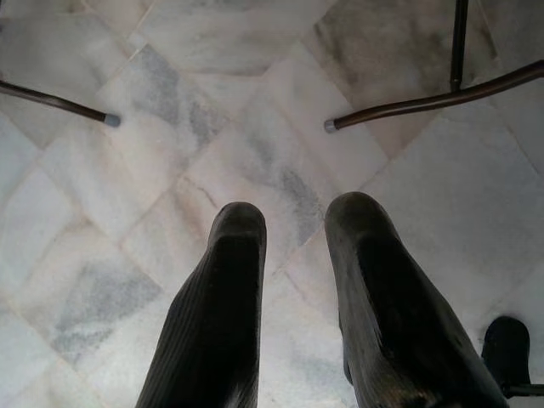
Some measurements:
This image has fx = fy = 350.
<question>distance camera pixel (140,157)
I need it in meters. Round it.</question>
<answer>Approximately 0.75 m</answer>
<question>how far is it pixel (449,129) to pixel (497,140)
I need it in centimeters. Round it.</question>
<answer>Approximately 9 cm</answer>
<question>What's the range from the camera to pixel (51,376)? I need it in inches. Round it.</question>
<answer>Approximately 29 in</answer>
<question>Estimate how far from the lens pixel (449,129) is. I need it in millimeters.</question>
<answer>Approximately 687 mm</answer>
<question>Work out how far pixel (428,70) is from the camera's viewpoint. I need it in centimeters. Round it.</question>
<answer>Approximately 70 cm</answer>
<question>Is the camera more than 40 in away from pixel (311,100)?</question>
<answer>No</answer>
